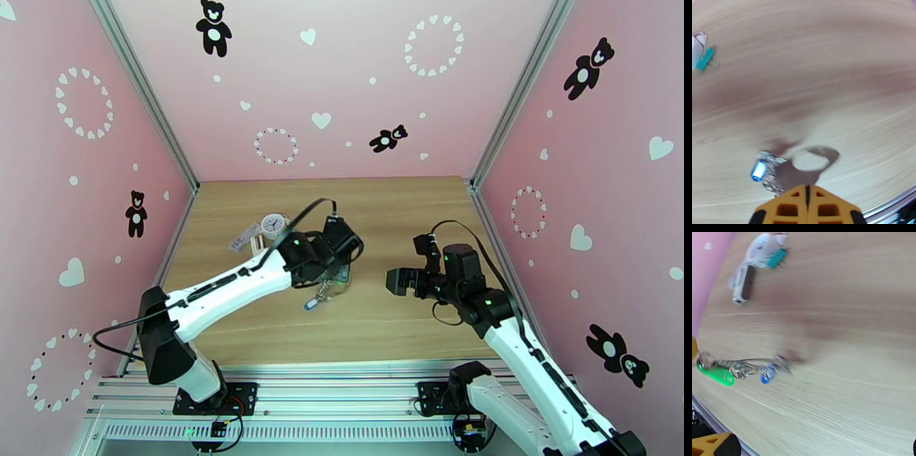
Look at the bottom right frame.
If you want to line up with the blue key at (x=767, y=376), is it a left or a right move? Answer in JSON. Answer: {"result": "left"}
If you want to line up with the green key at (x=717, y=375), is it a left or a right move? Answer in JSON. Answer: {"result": "left"}
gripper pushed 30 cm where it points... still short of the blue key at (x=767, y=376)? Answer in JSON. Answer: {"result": false}
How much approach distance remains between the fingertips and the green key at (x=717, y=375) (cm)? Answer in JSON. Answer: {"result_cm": 10.6}
